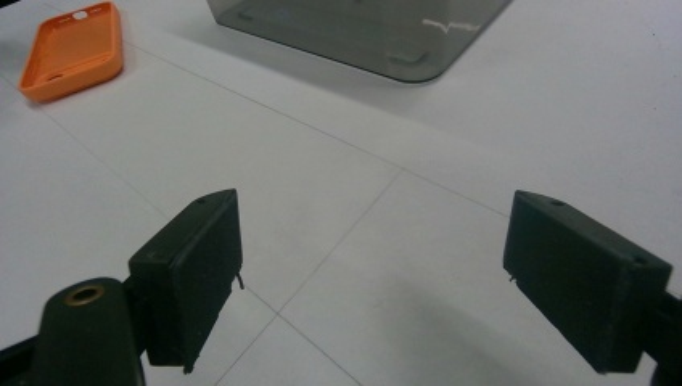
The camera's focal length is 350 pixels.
the case at (x=74, y=50) or the box at (x=362, y=31) nearer camera ... the box
the spot at (x=380, y=208) camera depth ... 17 centimetres
closest to lens, the spot at (x=208, y=106) or the spot at (x=303, y=312) ... the spot at (x=303, y=312)
depth of the spot at (x=558, y=169) ... 17 centimetres
3D distance between the box at (x=362, y=31) and the case at (x=74, y=50) ... 27 centimetres
measured depth of the spot at (x=269, y=147) ... 21 centimetres
the spot at (x=484, y=314) depth (from camera) ... 13 centimetres
measured distance the spot at (x=380, y=208) to the spot at (x=558, y=169) ... 9 centimetres
